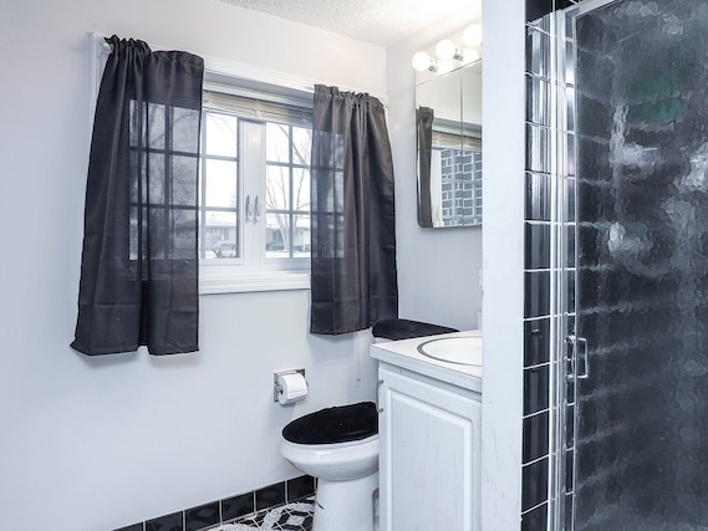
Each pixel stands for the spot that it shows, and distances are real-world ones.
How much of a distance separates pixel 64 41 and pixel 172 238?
776 mm

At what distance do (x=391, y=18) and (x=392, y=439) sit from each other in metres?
1.78

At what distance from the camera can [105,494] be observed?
5.59 feet

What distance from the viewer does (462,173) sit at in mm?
1976

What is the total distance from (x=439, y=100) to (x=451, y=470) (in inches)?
61.5

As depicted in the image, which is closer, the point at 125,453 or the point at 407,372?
the point at 407,372

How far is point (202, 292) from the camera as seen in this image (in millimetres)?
1868

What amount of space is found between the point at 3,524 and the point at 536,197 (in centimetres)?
195

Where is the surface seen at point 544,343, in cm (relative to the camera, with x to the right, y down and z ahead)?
(43, 18, 103)

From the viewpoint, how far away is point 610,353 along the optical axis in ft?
3.39

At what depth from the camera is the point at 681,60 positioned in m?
0.93

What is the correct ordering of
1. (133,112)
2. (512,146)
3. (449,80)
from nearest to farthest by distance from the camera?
(512,146) → (133,112) → (449,80)

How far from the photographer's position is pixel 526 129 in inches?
38.8

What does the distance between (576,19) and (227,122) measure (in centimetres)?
146

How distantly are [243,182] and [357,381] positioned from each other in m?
1.13

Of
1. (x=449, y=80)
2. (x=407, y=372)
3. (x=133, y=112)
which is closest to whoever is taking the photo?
(x=407, y=372)

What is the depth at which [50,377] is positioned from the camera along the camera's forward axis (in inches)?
63.1

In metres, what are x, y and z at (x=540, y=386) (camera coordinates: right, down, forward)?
(0.42, 0.27, 1.02)

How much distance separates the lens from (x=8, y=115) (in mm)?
1528

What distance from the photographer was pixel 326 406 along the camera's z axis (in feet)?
7.28

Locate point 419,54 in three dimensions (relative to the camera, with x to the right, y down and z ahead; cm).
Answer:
(30, -95, 206)

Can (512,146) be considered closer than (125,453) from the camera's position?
Yes

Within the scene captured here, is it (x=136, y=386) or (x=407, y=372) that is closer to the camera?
(x=407, y=372)
